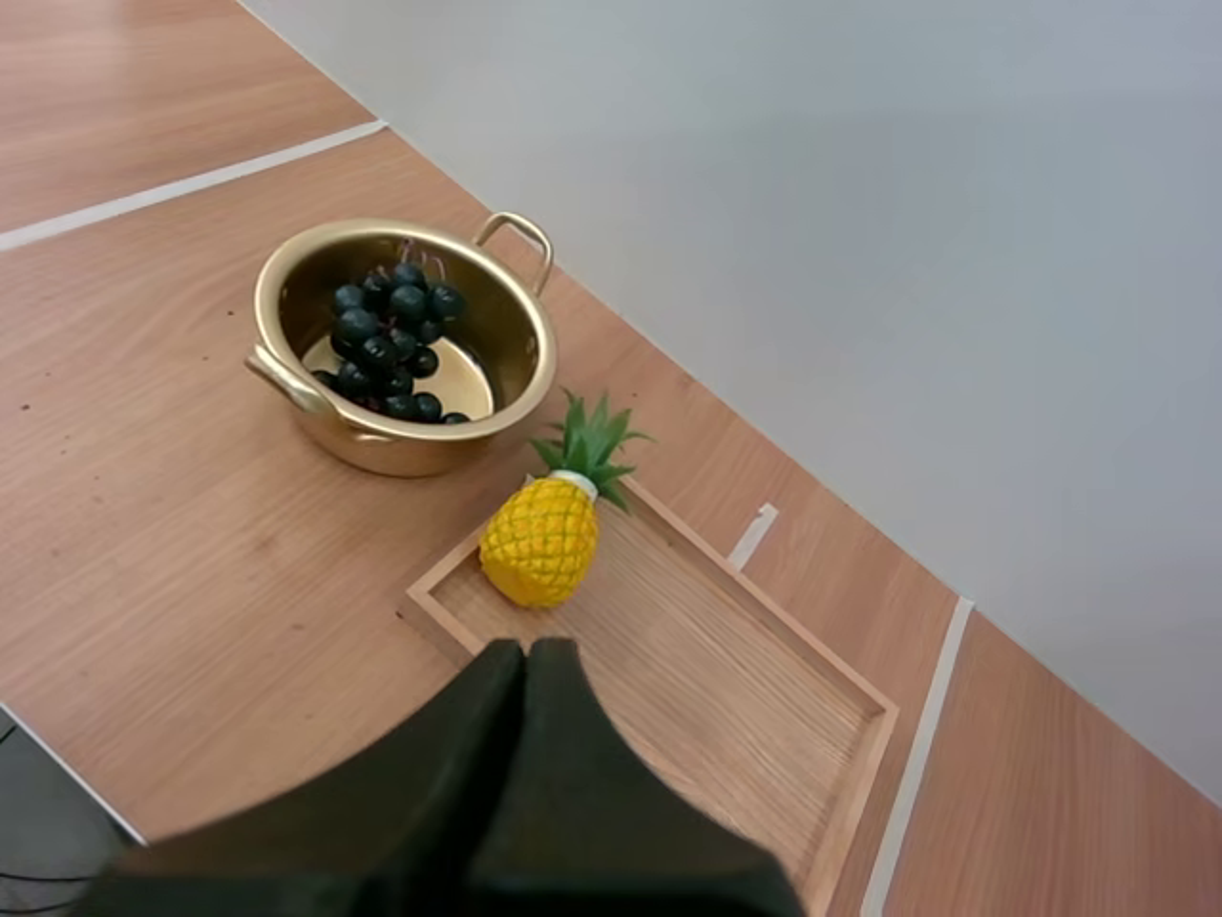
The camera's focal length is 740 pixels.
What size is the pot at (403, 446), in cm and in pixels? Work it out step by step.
Physical span ≈ 15.9 cm
Edge pixels: (396, 222), (406, 478)
Apparent span = √((406 − 396)² + (478 − 222)²) = 256 px
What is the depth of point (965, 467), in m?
0.509
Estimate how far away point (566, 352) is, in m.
0.552
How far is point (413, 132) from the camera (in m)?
0.612
